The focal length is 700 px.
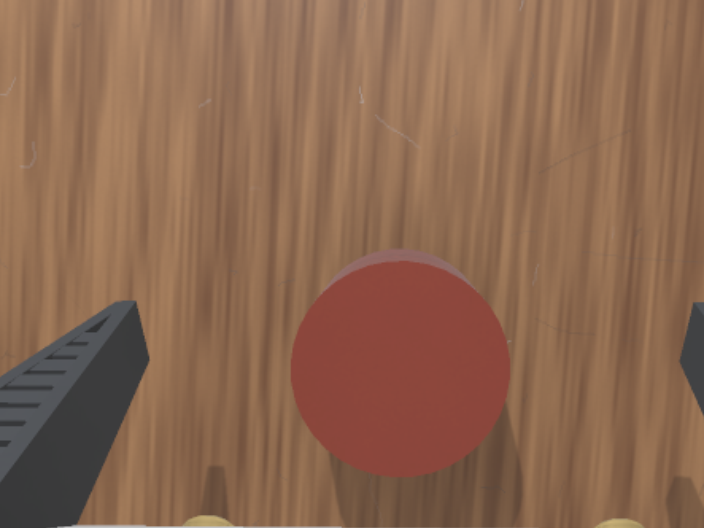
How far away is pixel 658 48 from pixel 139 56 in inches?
4.10

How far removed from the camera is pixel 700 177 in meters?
0.137

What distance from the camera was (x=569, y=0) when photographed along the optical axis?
13.6 centimetres

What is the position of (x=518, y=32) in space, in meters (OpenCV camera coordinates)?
(0.033, -0.046, 0.137)

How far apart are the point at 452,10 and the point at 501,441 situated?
0.089m

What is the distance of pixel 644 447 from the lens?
0.471 feet

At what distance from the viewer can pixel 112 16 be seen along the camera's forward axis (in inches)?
5.59

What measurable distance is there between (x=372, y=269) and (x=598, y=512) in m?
0.077

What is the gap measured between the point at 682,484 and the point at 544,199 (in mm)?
67

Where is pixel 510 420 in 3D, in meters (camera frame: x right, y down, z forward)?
(0.033, 0.033, 0.145)

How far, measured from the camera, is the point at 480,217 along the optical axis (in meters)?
0.141

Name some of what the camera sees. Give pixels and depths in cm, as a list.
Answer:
- cylinder [399, 364]: 11.7 cm

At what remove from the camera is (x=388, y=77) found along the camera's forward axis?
0.140 metres

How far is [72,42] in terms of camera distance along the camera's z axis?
143 mm

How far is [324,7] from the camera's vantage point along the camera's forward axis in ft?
0.456
